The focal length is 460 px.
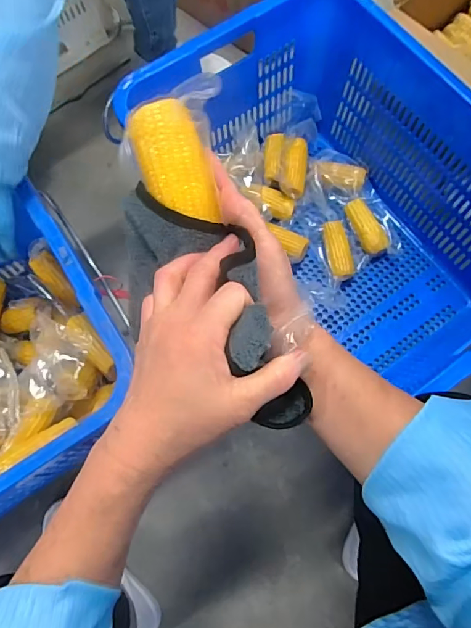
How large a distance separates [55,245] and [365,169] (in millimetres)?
607

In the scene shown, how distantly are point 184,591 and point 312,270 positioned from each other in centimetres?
59.3

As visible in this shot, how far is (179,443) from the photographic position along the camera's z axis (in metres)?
0.274

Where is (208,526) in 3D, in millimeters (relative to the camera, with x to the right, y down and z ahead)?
(-46, 353, 759)

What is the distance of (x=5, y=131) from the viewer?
528mm

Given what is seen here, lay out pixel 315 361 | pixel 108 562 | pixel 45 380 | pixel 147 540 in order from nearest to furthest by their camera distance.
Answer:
pixel 108 562 < pixel 315 361 < pixel 45 380 < pixel 147 540

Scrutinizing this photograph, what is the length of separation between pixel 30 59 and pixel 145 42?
44.8 cm

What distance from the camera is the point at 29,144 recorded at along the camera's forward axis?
1.907ft

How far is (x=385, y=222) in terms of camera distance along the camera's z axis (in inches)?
34.19

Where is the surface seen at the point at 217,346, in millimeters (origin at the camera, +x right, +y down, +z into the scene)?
(-11, 20, 283)

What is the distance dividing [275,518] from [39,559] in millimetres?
560

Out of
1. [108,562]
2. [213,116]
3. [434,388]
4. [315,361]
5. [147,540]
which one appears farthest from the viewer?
[213,116]

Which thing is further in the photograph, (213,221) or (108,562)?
(213,221)

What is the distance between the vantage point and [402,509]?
0.983 ft

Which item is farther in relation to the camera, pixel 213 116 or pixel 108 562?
pixel 213 116

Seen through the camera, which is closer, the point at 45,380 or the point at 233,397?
the point at 233,397

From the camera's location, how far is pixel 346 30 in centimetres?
72.8

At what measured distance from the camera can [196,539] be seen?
2.463 feet

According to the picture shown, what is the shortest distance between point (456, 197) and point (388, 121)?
0.176 m

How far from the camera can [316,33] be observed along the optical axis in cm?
75.4

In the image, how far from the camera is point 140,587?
27.55 inches

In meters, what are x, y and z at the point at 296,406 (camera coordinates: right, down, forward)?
(0.043, 0.066, 0.323)

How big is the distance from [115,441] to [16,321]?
1.960 feet
